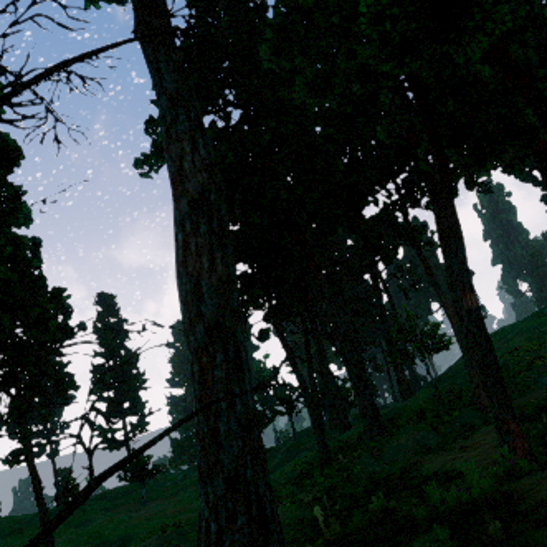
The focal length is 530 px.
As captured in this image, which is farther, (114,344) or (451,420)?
(114,344)

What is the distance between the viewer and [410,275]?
246ft

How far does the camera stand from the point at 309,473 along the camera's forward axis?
32617 millimetres

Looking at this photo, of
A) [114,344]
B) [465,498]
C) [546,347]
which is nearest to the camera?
[465,498]

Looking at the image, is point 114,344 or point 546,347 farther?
point 114,344

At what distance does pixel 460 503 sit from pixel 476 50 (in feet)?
29.8

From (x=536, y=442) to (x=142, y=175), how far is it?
31.3 meters

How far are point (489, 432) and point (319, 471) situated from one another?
47.8ft

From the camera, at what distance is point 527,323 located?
4667 cm

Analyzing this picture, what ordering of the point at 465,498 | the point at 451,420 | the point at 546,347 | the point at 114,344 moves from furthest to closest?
the point at 114,344, the point at 546,347, the point at 451,420, the point at 465,498

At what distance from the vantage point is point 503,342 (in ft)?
150

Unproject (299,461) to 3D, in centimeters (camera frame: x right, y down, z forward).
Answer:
(203, 1247, 3636)

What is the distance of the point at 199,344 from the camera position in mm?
9604

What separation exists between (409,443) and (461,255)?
882 centimetres

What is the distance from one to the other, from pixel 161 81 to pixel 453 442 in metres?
15.6

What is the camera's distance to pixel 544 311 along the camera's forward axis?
48351 mm

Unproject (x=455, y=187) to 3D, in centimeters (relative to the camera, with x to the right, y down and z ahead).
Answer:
(1569, -736, 4320)

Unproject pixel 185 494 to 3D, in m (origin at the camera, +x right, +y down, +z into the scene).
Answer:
(-8.07, 21.49, 55.11)

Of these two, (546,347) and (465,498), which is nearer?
(465,498)

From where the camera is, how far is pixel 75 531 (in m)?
52.4

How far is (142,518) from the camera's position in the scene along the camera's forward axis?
48829mm

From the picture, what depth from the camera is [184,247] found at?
1022cm

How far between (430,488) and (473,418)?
55.4 ft
